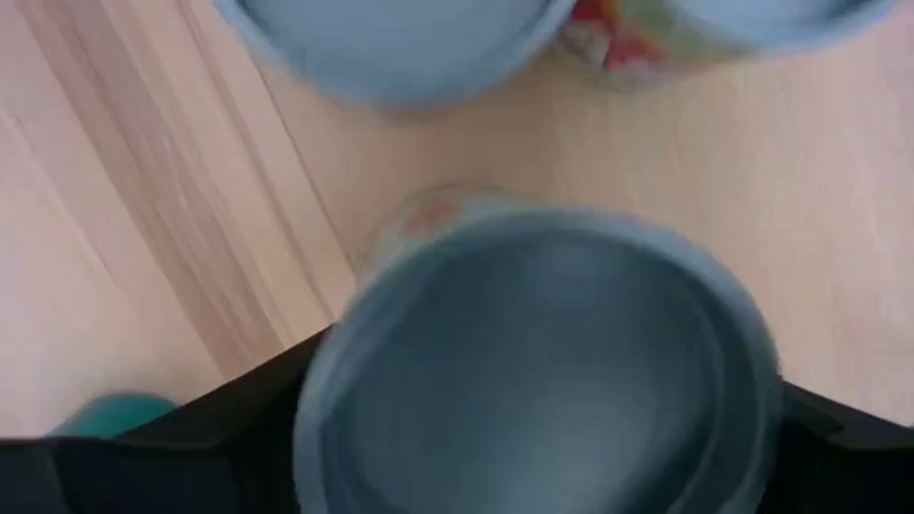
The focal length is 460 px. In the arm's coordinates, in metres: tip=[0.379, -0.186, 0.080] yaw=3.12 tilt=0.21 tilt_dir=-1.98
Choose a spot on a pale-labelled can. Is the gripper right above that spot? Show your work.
Pale-labelled can: at (544, 373)
Spot straight below the gripper: (497, 337)
Offset right in the image ~ 0.002 m
Offset up in the image ~ 0.006 m, after correcting for the viewing angle (in raw pixels, the point is below the landing spot)
Image right, in the arm's axes = (cos(yaw), sin(yaw)) = (cos(3.12), sin(3.12)) = (-1.000, 0.022)
Image up, in the arm's axes = (-sin(yaw), cos(yaw)) = (-0.022, -1.000)
Move = offset right * image right + offset up * image up = 0.002 * (-1.000, 0.022) + 0.006 * (-0.022, -1.000) = (-0.002, -0.006) m
New position = tip + move = (0.379, -0.186) + (-0.002, -0.006) = (0.377, -0.192) m
Distance to move = sqrt((-0.002)**2 + (-0.006)**2) = 0.006 m
Lined up (within 0.02 m)? 0.006 < 0.02, so yes
